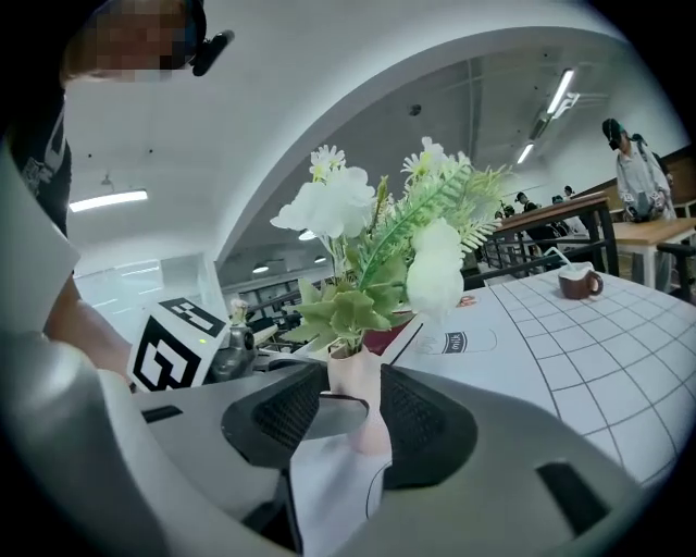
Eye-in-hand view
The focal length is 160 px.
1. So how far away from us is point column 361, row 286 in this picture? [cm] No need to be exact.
Somewhere near 12 cm.
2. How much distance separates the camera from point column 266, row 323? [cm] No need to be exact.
I'd estimate 128 cm.
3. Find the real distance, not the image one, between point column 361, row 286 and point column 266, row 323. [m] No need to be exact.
Around 1.39 m, point to point.
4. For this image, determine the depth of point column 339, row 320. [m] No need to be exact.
Maybe 0.11 m.
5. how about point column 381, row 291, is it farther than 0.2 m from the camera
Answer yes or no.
No
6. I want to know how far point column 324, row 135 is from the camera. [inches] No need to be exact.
Approximately 43 in.
